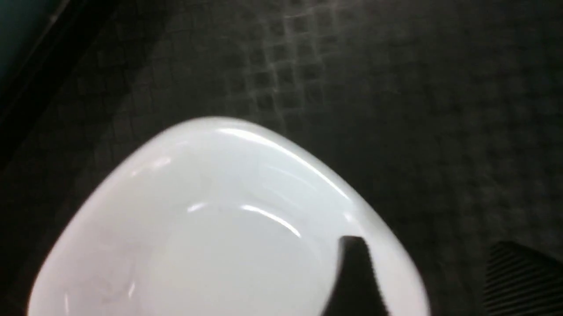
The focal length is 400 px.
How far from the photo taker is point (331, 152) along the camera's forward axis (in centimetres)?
15.8

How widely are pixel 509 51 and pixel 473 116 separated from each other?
0.03m

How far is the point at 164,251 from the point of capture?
15.4 cm

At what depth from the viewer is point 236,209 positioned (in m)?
0.15

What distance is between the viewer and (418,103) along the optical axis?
15.8cm

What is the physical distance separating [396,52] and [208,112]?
0.08m

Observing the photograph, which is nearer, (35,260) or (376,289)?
(376,289)

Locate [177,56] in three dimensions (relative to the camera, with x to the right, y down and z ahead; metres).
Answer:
(-0.043, -0.043, 0.162)

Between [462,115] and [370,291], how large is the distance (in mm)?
97

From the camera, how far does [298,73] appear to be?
0.527 feet

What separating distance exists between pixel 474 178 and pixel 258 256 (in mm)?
89

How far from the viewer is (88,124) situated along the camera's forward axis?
0.530 feet

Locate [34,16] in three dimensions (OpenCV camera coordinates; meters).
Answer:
(-0.096, -0.057, 0.153)

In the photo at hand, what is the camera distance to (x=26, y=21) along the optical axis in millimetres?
152

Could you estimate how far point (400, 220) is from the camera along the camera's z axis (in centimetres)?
15.6

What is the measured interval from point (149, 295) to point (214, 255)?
0.03 metres

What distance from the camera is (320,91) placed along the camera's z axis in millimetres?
160

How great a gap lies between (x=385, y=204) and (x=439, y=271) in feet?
0.11

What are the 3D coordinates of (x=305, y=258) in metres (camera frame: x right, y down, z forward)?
(0.009, 0.037, 0.152)

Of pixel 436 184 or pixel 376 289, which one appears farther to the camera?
pixel 436 184
